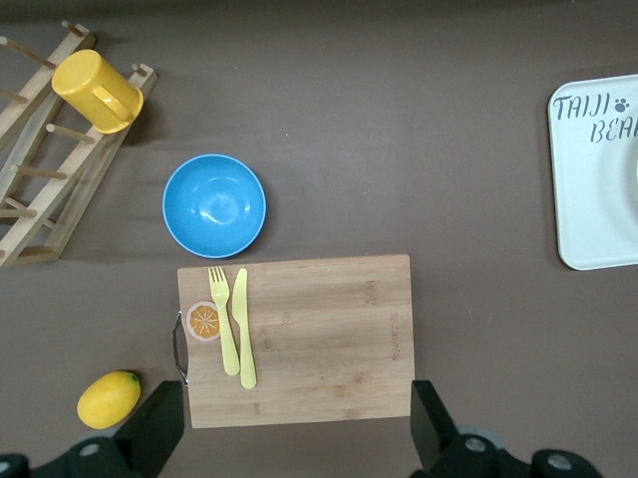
the point at (502, 136) z-depth	545 millimetres
the point at (368, 351) z-depth	552 millimetres
the point at (615, 268) z-depth	556 millimetres
the point at (342, 63) z-depth	539 millimetres
the point at (336, 214) z-depth	553 millimetres
the point at (470, 157) z-depth	547 millimetres
the point at (342, 55) observed depth	538 millimetres
spatial distance the point at (502, 136) to the point at (368, 351)	360 millimetres
